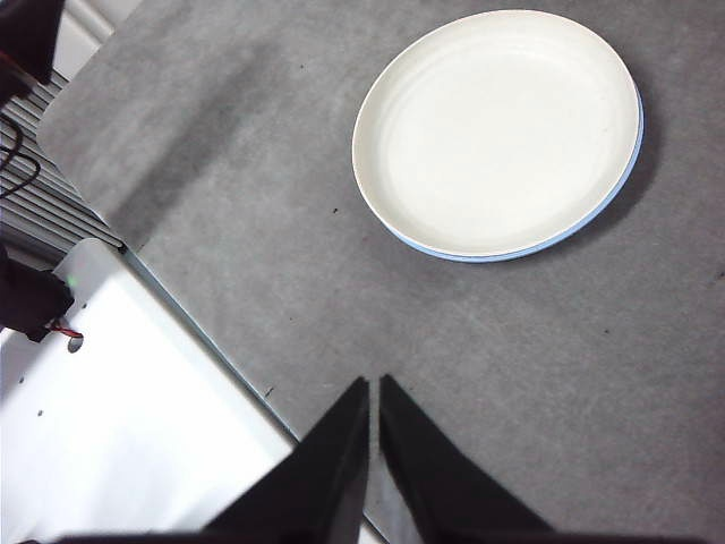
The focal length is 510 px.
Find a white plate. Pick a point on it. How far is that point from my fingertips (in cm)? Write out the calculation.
Where the fingertips would meet: at (375, 393), depth ≈ 12.3 cm
White plate: at (496, 136), depth ≈ 39.1 cm
Forward = object depth - fingertip depth = 39.1 - 12.3 = 26.8 cm
Right of the fingertips ≈ 9.5 cm
Down from the fingertips ≈ -13.2 cm
Distance = √(forward² + right² + down²) = √(26.8² + 9.5² + (-13.2)²) = 31.3 cm
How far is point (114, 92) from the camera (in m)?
0.625
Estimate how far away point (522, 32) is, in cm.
39.9
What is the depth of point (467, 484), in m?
0.076
